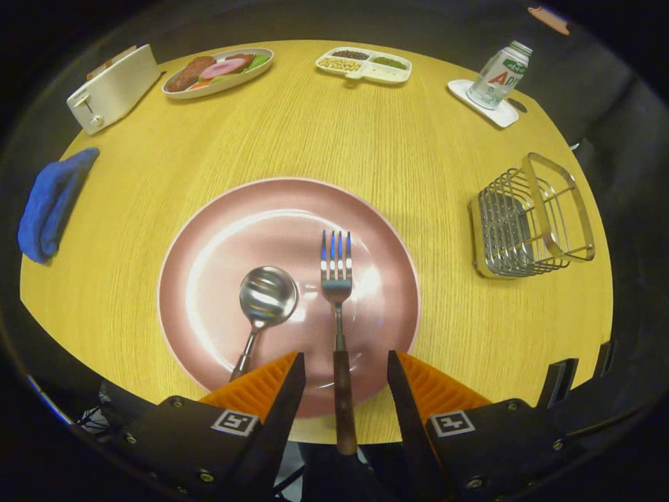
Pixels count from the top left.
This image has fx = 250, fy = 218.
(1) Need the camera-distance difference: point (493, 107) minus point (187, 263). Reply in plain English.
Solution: Relative to point (187, 263), point (493, 107) is further back by 145 millimeters.
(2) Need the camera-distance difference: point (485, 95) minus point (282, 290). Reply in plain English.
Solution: Relative to point (282, 290), point (485, 95) is further back by 126 millimeters.
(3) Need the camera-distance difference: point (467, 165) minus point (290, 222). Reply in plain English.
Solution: Relative to point (290, 222), point (467, 165) is further back by 63 millimeters.
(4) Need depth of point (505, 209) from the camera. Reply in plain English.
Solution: From where the picture was taken, point (505, 209) is about 184 millimeters away.
